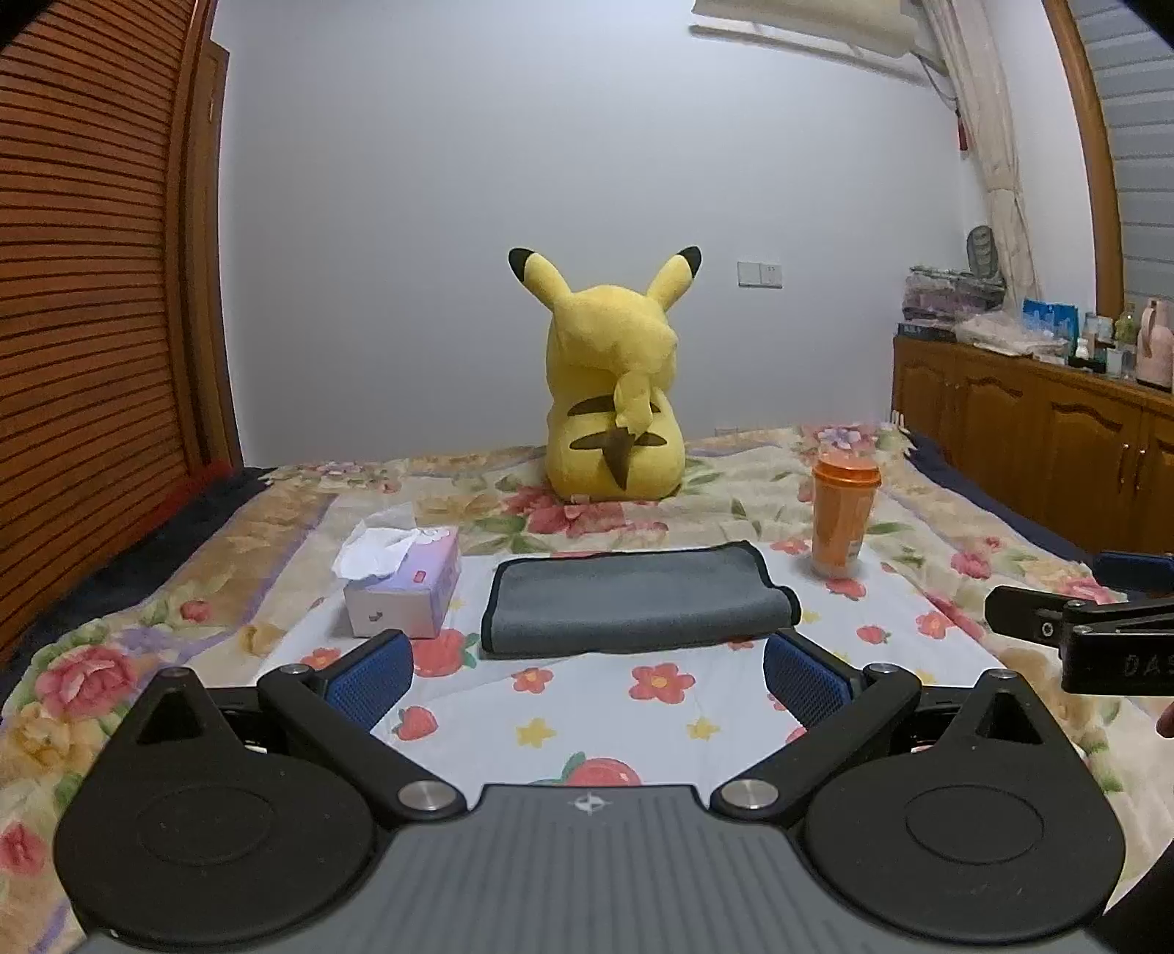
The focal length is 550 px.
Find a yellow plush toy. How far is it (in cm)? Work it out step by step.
Position in the image: (613, 445)
Edges: (604, 285), (606, 499)
Span in pixels = sqrt((606 - 604)^2 + (499 - 285)^2) = 214 px
True span: about 35.0 cm
Depth = focal length * true span / span in pixels = 550 * 35.0 / 214 = 90.0 cm
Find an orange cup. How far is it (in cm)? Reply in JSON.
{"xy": [845, 478], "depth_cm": 54.4}
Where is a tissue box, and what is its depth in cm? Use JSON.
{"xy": [409, 601], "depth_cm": 48.4}
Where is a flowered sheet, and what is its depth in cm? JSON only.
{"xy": [221, 617], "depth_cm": 51.7}
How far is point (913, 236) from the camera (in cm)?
168.5
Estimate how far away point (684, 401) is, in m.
1.895
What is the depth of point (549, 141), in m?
1.528
